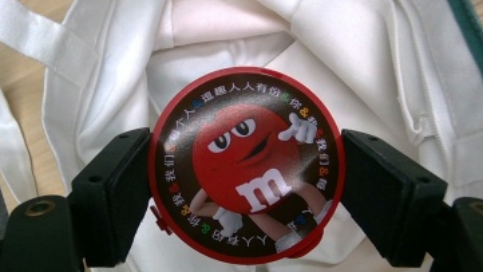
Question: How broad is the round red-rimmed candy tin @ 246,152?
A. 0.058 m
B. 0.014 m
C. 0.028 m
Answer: A

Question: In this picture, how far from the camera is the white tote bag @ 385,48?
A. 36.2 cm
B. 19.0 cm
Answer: B

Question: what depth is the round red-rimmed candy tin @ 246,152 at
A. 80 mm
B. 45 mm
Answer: A

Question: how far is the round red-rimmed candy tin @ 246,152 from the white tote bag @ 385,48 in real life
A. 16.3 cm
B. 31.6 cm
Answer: A

